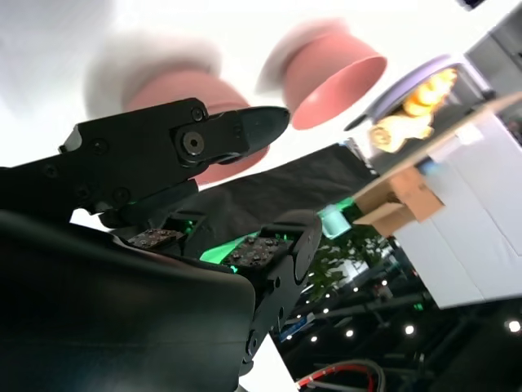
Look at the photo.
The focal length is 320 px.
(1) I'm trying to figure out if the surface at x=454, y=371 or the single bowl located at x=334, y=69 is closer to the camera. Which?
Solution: single bowl located at x=334, y=69
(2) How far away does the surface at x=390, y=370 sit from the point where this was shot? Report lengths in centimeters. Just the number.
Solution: 408.4
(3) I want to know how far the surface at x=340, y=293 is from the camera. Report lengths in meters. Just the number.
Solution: 5.221
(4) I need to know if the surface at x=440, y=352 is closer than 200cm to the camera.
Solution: no
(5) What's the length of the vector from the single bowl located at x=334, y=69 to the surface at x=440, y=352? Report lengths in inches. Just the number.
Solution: 174.6
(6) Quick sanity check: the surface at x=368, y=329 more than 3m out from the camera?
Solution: yes
